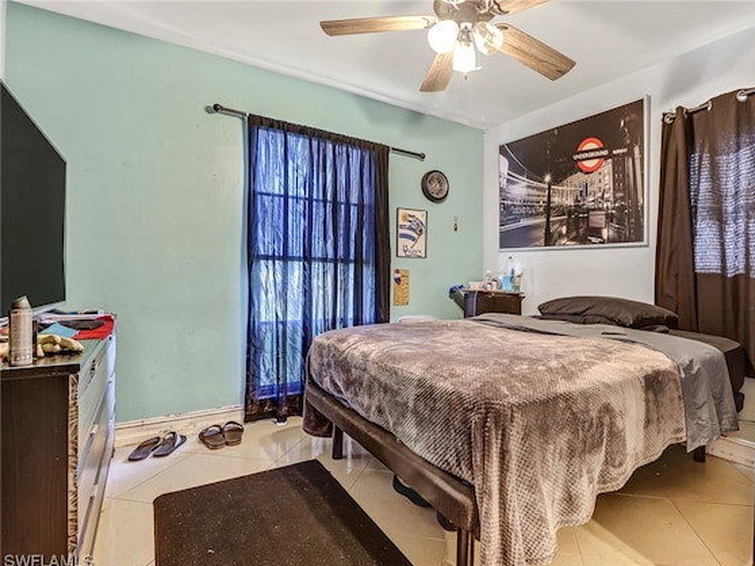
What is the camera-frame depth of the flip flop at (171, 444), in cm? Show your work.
Edge pixels: (153, 457), (180, 434)
True size parallel to the image plane ≈ 22.7 cm
Apparent size = √((180 − 153)² + (457 − 434)²) = 35 px
Focal length ≈ 400 px
Depth = focal length × true size / apparent size = 400 × 22.7 / 35 = 259.4 cm
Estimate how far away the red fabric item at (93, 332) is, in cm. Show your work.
Edge pixels: (73, 338), (113, 316)
True size parallel to the image plane ≈ 20.2 cm
Apparent size = √((113 − 73)² + (338 − 316)²) = 46 px
Depth = focal length × true size / apparent size = 400 × 20.2 / 46 = 175.7 cm
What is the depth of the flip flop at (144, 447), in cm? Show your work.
Edge pixels: (132, 462), (158, 436)
True size parallel to the image plane ≈ 22.1 cm
Apparent size = √((158 − 132)² + (462 − 436)²) = 37 px
Depth = focal length × true size / apparent size = 400 × 22.1 / 37 = 238.9 cm
